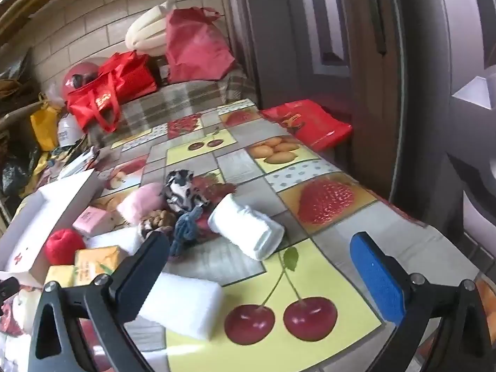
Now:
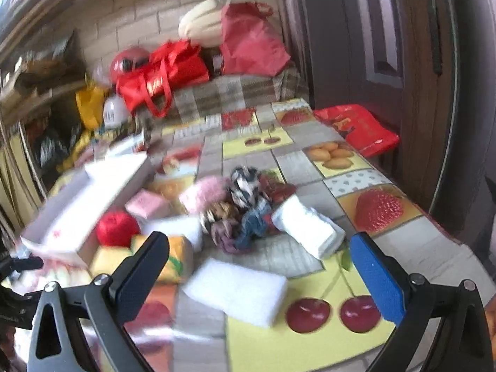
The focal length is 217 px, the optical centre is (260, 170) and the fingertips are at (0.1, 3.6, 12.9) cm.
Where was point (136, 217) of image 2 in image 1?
[81, 233]
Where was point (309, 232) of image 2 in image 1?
[243, 232]
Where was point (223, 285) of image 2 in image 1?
[159, 295]
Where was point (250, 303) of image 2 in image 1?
[185, 314]
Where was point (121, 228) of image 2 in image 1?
[65, 245]
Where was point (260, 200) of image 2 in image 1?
[196, 203]
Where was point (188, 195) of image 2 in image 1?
[124, 205]
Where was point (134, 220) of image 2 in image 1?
[79, 236]
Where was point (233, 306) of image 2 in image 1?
[169, 318]
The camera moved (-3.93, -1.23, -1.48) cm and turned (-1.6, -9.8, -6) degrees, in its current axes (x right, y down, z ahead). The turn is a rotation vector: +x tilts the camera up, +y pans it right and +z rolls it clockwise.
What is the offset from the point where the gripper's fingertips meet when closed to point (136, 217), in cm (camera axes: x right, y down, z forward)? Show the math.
Same point in image 1: (81, 233)
Lens distortion: too large to triangulate
Depth ≈ 29.8 cm
Right of the camera ≈ -19.6 cm
Down from the camera ≈ 7.5 cm
From the fingertips = (right, down, depth) - fingertips = (-19.6, 7.5, 29.8) - (0.1, 3.6, 12.9) = (-19.7, 3.9, 16.9) cm
If I closed now, would that point be between the fingertips? no
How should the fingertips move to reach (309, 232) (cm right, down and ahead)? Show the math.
Same point in image 1: (243, 232)
Lens distortion: too large to triangulate
Depth ≈ 21.7 cm
Right of the camera ≈ 5.2 cm
Down from the camera ≈ 6.5 cm
From the fingertips = (right, down, depth) - fingertips = (5.2, 6.5, 21.7) - (0.1, 3.6, 12.9) = (5.1, 2.9, 8.8) cm
If I closed now, would that point be between the fingertips? no
